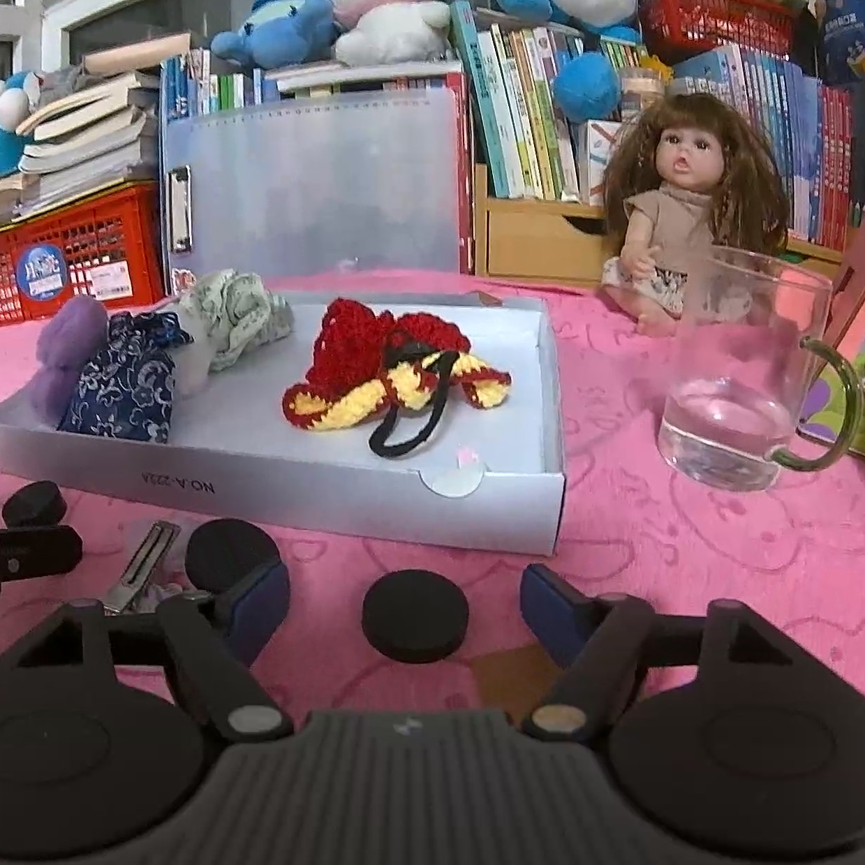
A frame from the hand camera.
Across, is the black disc at (x=413, y=612) bigger than 1 cm? -> Yes.
Between the white shallow box and the doll at (x=692, y=178), which is nearer the lens? -> The white shallow box.
What's the camera depth reading for the green-white cloth at (x=242, y=316)? -> 33.0 cm.
